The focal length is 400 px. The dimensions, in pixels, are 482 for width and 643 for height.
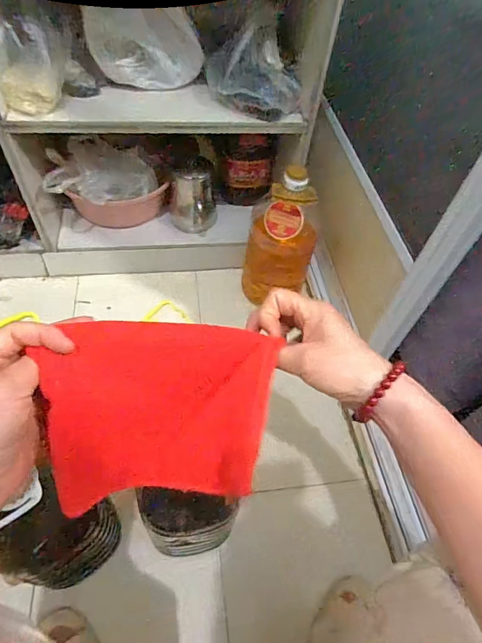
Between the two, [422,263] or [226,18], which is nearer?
[422,263]

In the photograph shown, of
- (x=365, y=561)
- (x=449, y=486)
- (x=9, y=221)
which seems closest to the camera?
(x=449, y=486)

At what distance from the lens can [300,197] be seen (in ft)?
2.532

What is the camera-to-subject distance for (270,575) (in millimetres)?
665

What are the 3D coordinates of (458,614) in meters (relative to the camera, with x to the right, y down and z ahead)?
(0.156, 0.210, 0.288)

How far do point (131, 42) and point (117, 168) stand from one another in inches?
9.88

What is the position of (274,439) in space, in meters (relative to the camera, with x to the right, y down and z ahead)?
(0.065, 0.229, 0.779)

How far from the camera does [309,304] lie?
327 millimetres

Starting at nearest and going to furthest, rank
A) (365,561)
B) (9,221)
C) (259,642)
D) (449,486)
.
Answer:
(449,486)
(259,642)
(365,561)
(9,221)

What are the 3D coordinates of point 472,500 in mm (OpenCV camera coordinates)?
(158, 122, 274)

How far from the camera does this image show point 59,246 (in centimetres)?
99.8

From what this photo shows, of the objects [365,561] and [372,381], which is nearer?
[372,381]

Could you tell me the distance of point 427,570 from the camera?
312 mm

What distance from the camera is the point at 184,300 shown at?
102.9 cm

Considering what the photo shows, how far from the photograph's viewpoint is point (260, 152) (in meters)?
0.981

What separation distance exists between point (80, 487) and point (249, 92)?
0.726 m

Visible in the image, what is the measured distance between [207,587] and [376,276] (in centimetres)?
67.2

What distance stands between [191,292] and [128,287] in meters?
0.165

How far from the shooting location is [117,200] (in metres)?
0.928

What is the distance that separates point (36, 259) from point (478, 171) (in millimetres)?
1042

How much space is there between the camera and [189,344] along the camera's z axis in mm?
325

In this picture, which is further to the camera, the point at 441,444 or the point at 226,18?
the point at 226,18

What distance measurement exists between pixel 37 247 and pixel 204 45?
605 mm
